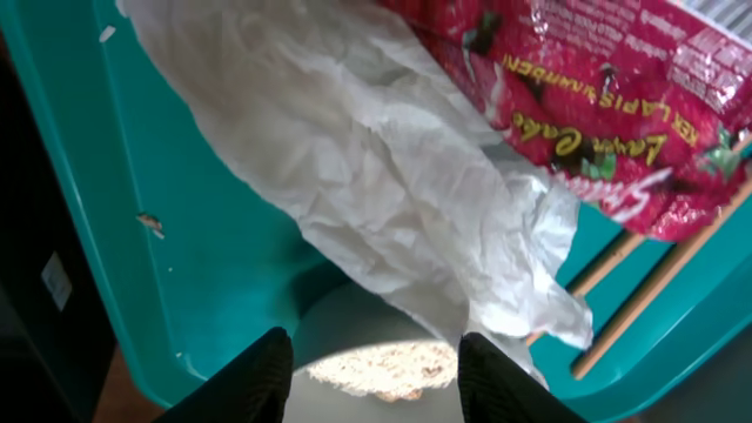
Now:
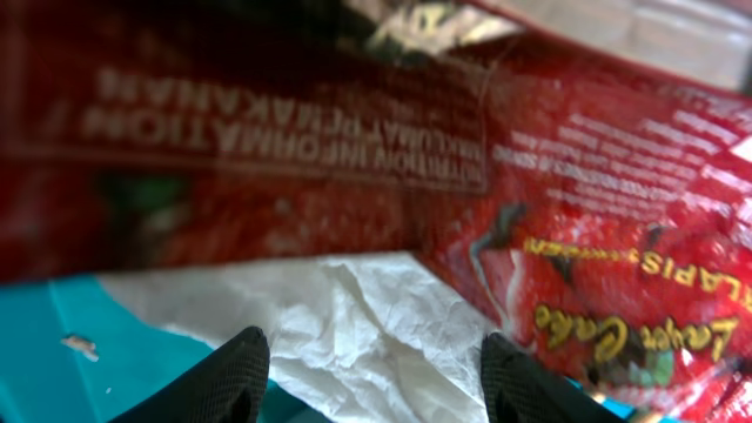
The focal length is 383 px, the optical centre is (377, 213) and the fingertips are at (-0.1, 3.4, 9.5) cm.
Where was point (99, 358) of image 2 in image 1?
[164, 238]
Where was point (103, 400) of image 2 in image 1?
[166, 279]
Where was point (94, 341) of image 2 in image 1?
[160, 220]
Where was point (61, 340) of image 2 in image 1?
[136, 216]
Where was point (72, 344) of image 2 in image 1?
[144, 222]
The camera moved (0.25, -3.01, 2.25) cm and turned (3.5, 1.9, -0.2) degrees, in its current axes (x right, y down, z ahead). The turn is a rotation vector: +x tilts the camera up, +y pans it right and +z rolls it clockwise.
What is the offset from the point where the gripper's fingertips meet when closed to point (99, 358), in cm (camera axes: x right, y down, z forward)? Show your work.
In image 1: (164, 238)
Lens distortion: small
Without the rotation = (164, 238) rotated by (-3.5, -1.9, 0.2) degrees = (146, 262)
Disparity in y = 262 - 358 = -96 px
Pixels from centre = 262 - 213 = 49 px
Depth = (focal length * move down - pixels from centre * move ahead) / disparity = (383 * (-3.01) - 49 * 2.25) / (-96) = (-1152.83 - 110.25) / (-96) = -1263.08 / (-96) = 13.2 cm
Right of the camera ~ -9.8 cm
Down from the camera ~ 5.1 cm
Offset = (right, down, depth) - fingertips = (-9.8, 5.1, 13.2) - (-0.1, 3.4, 9.5) = (-9.7, 1.7, 3.7) cm
Between the fingers? no
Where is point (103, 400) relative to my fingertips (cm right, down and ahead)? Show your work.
In image 1: (166, 279)
Lens distortion: small
Without the rotation = (166, 279) rotated by (-3.5, -1.9, 0.2) degrees = (146, 304)
Disparity in y = 304 - 400 = -96 px
Pixels from centre = 304 - 213 = 91 px
Depth = (focal length * move down - pixels from centre * move ahead) / disparity = (383 * (-3.01) - 91 * 2.25) / (-96) = (-1152.83 - 204.75) / (-96) = -1357.58 / (-96) = 14.1 cm
Right of the camera ~ -10.2 cm
Down from the camera ~ 7.0 cm
Offset = (right, down, depth) - fingertips = (-10.2, 7.0, 14.1) - (-0.1, 3.4, 9.5) = (-10.1, 3.6, 4.6) cm
Between the fingers? no
